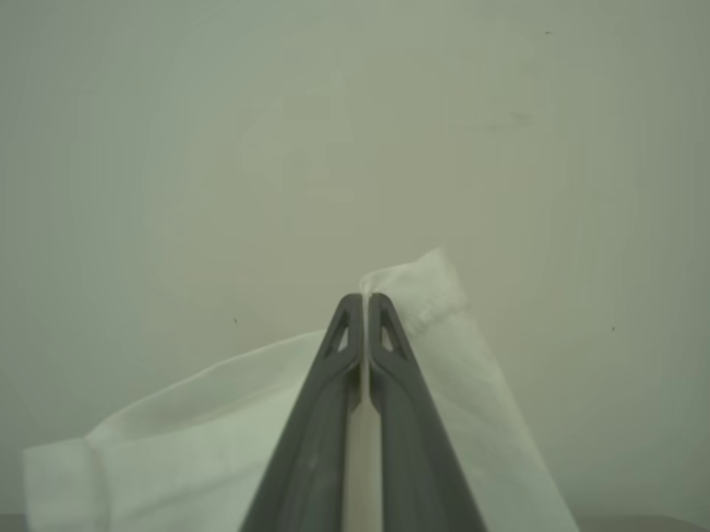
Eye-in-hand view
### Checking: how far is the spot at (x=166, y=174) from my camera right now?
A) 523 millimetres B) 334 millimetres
A

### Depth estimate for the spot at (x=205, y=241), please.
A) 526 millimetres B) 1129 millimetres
A

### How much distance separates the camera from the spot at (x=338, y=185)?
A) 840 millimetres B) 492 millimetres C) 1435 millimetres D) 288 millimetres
B

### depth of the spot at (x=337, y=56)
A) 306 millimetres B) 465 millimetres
B

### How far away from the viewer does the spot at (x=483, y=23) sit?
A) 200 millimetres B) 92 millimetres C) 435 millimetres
C

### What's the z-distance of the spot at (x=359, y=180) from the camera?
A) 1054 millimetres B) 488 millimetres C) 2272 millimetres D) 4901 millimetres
B

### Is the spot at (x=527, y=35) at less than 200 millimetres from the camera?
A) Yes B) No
B

